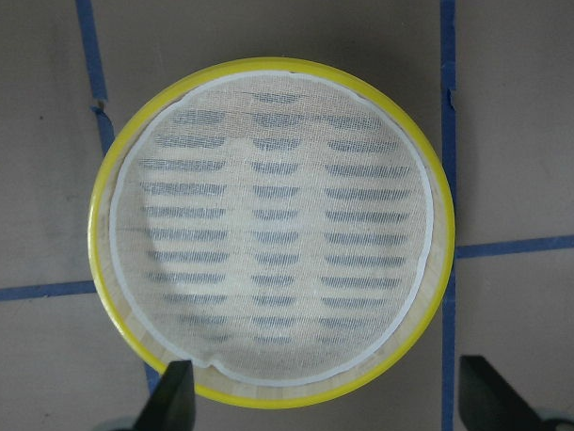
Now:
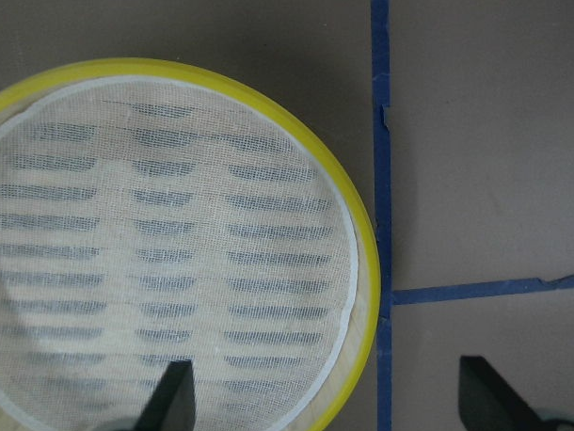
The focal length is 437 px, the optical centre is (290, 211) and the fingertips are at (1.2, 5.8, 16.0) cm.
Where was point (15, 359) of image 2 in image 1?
[158, 299]
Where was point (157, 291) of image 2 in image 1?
[269, 243]
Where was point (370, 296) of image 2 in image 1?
[446, 242]
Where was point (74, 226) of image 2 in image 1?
[207, 191]
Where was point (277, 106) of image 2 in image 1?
[371, 88]
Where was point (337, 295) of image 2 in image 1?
[414, 246]
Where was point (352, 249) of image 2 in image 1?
[428, 207]
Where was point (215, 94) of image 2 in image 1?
[321, 83]
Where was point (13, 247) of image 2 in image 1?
[160, 208]
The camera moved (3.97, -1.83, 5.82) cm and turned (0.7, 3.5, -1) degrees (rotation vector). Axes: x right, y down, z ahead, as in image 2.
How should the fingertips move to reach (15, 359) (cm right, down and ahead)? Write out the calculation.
Same point in image 1: (158, 299)
Lens distortion: small
Corrected for the turn = (158, 299) rotated by (-0.7, -3.5, 1) degrees = (126, 304)
Disparity in x = 126 - 15 = 111 px
Pixels from centre = 126 - 290 = -164 px
Depth = (focal length * move right - pixels from centre * move ahead) / disparity = (437 * 3.97 - (-164) * 5.82) / 111 = (1734.89 - (-954.48)) / 111 = 2689.37 / 111 = 24.2 cm
Right of the camera = (x - centre x) * depth / focal length = (15 - 290) * 24.2 / 437 = -15.2 cm
Down from the camera = (y - centre y) * depth / focal length = (359 - 211) * 24.2 / 437 = 8.2 cm
From the fingertips = (right, down, depth) - fingertips = (-15.2, 8.2, 24.2) - (1.2, 5.8, 16.0) = (-16.4, 2.4, 8.2) cm
If I closed now, would that point be between the fingertips? no
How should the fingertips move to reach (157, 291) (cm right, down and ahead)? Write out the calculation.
Same point in image 1: (269, 243)
Lens distortion: small
Corrected for the turn = (269, 243) rotated by (-0.7, -3.5, 1) degrees = (241, 248)
Disparity in x = 241 - 157 = 84 px
Pixels from centre = 241 - 290 = -49 px
Depth = (focal length * move right - pixels from centre * move ahead) / disparity = (437 * 3.97 - (-49) * 5.82) / 84 = (1734.89 - (-285.18)) / 84 = 2020.07 / 84 = 24.0 cm
Right of the camera = (x - centre x) * depth / focal length = (157 - 290) * 24.0 / 437 = -7.3 cm
Down from the camera = (y - centre y) * depth / focal length = (291 - 211) * 24.0 / 437 = 4.4 cm
From the fingertips = (right, down, depth) - fingertips = (-7.3, 4.4, 24.0) - (1.2, 5.8, 16.0) = (-8.5, -1.4, 8.0) cm
If I closed now, would that point be between the fingertips? no
